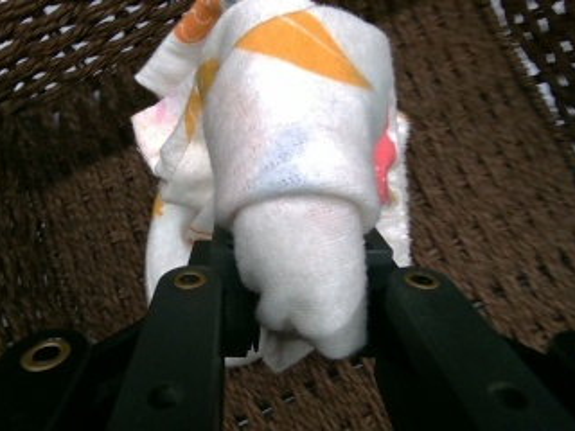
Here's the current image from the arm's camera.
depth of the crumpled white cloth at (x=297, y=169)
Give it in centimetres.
7.4 centimetres
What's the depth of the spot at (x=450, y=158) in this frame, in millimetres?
193 millimetres
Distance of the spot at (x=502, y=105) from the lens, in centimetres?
19.7 centimetres
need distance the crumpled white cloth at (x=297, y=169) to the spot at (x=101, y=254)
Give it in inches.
5.8 inches
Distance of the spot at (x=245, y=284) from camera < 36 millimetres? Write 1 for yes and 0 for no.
0
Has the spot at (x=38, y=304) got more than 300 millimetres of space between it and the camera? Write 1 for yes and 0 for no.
0
